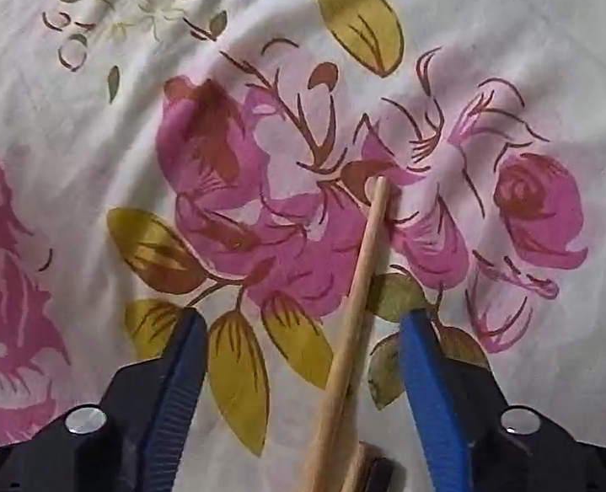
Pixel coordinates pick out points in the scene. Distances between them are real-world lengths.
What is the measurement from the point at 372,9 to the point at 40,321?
0.158 metres

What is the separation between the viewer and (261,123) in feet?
0.537

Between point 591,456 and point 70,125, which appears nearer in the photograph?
point 591,456

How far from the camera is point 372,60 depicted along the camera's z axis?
0.162m

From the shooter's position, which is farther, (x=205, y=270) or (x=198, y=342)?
(x=205, y=270)

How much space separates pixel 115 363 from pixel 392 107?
12.4cm

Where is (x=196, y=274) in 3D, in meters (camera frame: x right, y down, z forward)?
(-0.034, 0.009, 0.163)

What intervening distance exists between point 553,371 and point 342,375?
0.227 ft

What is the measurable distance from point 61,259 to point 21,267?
0.018 meters

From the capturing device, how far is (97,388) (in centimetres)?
16.4

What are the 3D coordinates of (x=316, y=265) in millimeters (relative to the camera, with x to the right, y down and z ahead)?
(4, 6, 161)

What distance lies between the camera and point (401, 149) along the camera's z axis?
16.0 cm

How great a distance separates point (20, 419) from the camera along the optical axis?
165mm

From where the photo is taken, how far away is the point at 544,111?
156 mm

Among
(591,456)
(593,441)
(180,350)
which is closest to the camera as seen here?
(591,456)

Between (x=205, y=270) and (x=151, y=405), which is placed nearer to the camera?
(x=151, y=405)

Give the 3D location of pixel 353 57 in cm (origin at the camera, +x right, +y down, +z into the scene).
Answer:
(1.7, -6.1, 16.2)

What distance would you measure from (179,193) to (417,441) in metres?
0.110

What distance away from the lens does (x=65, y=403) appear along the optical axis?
0.537 ft

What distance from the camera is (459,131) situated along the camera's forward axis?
0.516ft

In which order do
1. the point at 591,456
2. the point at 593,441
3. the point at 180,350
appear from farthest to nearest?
1. the point at 593,441
2. the point at 180,350
3. the point at 591,456

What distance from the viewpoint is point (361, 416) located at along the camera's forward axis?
15.7 cm

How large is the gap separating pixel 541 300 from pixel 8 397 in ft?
0.622
